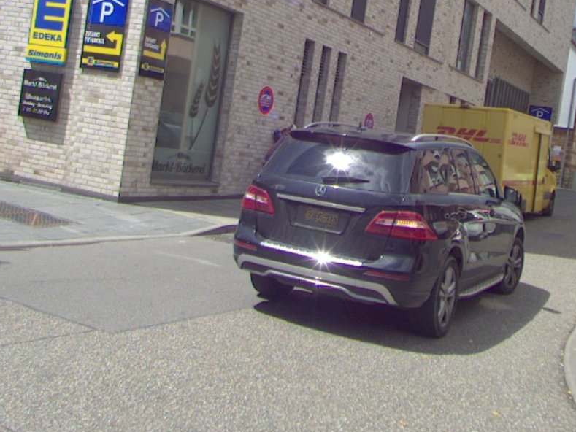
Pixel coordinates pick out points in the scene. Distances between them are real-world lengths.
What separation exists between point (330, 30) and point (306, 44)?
1.08 meters

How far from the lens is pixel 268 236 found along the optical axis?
6.30m

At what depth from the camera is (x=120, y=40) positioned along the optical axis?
38.1 feet

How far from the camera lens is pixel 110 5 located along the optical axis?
11701 mm

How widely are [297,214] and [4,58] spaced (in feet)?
28.6

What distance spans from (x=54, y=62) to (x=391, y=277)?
859cm

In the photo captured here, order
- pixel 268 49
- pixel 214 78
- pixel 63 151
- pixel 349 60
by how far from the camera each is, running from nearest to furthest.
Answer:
pixel 63 151, pixel 214 78, pixel 268 49, pixel 349 60

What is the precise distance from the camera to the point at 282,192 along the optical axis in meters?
6.13

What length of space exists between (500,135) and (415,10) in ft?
19.2

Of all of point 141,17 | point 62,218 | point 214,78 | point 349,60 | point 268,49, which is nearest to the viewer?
point 62,218

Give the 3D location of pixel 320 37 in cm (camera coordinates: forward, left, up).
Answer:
(1610, -75, 390)

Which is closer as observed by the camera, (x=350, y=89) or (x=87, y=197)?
(x=87, y=197)

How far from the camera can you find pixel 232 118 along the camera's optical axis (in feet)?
45.7

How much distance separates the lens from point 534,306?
8.47m

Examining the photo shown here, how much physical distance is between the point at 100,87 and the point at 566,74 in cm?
3222

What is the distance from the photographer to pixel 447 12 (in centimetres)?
2239

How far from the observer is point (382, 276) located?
566cm

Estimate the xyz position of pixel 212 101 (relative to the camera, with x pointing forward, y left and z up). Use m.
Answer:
(13.65, 1.44, 2.11)

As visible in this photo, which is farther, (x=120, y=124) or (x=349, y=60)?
(x=349, y=60)

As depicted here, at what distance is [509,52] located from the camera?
3411 centimetres

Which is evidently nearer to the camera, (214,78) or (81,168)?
(81,168)

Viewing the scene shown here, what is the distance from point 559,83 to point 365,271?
35.8m

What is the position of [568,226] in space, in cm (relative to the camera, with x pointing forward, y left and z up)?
(1853, -724, -26)
